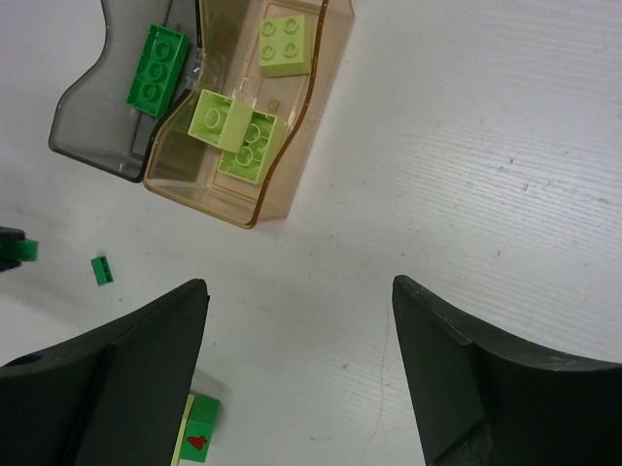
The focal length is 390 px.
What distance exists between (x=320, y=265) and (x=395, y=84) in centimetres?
13.3

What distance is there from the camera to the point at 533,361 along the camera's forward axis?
67 mm

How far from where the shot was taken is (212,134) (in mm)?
254

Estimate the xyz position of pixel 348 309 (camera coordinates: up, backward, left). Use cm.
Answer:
(-5.2, -27.2, -2.5)

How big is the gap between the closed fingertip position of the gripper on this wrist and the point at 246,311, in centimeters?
15.6

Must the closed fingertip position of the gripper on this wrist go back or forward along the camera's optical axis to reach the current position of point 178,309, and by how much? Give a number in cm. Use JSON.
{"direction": "back", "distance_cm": 3.1}

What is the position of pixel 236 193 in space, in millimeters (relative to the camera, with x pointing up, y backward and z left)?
(32, -289, 57)

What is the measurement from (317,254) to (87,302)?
0.213 m

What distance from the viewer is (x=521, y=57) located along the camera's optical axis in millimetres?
234

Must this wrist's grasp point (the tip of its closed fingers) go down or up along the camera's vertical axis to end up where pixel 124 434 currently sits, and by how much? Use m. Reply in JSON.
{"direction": "down", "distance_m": 0.025}

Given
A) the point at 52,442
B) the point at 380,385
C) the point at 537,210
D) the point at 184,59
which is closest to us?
the point at 52,442

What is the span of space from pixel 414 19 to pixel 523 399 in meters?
0.257

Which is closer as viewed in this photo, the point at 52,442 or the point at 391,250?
the point at 52,442

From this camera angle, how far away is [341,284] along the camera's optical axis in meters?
0.272

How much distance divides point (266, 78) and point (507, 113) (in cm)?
16.5

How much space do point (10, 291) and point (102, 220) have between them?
129 millimetres

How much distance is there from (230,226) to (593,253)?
0.790 ft

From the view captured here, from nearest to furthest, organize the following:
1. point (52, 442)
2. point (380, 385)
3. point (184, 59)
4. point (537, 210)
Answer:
point (52, 442), point (537, 210), point (380, 385), point (184, 59)

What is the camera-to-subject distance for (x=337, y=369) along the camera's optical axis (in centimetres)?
27.6

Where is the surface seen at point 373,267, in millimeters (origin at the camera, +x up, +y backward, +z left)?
(-22, -265, -42)

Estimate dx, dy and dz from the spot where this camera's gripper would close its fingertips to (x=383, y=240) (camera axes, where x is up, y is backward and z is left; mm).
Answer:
(16, -114, -53)

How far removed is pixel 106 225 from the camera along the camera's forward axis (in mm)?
324

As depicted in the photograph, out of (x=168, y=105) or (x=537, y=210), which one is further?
(x=168, y=105)

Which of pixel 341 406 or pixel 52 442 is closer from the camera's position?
pixel 52 442

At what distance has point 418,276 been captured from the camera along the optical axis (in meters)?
0.258

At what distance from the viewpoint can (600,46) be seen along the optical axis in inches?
8.78

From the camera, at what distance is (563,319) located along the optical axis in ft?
0.772
